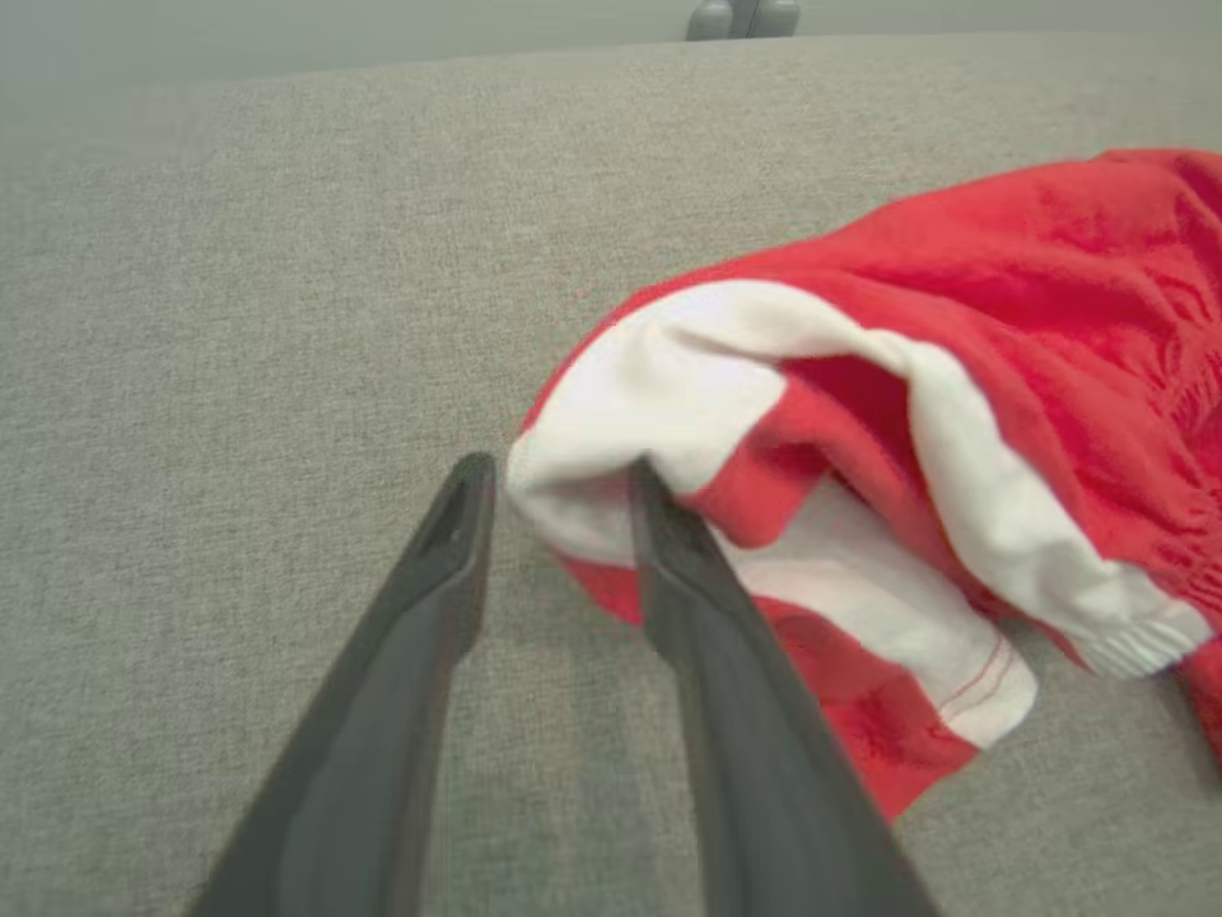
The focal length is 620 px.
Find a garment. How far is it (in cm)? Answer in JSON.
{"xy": [993, 382], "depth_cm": 9.2}
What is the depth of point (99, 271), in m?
0.210
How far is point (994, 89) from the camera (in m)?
0.283
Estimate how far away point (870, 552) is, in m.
0.120
